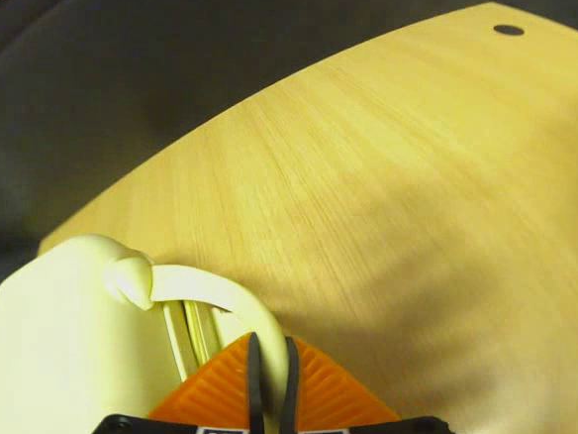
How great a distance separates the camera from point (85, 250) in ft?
0.510

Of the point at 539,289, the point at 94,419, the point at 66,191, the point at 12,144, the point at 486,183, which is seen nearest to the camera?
the point at 94,419

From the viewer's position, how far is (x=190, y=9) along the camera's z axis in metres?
0.254

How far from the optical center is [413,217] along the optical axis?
0.712 ft

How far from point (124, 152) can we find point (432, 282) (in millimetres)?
412

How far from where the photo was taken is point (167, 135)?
0.405 m

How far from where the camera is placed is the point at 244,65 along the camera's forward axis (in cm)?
35.2

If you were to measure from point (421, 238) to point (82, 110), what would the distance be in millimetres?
390

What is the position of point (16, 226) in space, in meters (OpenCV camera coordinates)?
(-0.489, 0.020, 0.414)

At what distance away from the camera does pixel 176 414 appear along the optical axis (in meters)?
0.075

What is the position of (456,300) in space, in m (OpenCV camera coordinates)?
(0.105, 0.059, 0.172)

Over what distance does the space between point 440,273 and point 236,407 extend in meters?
0.157

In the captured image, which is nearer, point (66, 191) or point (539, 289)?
point (539, 289)

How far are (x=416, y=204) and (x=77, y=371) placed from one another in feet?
0.809

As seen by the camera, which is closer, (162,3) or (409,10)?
(162,3)

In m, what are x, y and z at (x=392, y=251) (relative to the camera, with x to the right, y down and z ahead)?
(0.072, 0.027, 0.210)

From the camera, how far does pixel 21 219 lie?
1.329ft

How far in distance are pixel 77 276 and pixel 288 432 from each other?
0.142 meters

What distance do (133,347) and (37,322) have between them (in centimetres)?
7.1

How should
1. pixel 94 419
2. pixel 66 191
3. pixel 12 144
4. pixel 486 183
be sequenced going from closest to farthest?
pixel 94 419
pixel 486 183
pixel 12 144
pixel 66 191

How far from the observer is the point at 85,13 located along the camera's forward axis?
20.4cm

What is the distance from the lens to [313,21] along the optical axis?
31.8 cm

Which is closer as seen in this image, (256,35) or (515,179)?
(515,179)
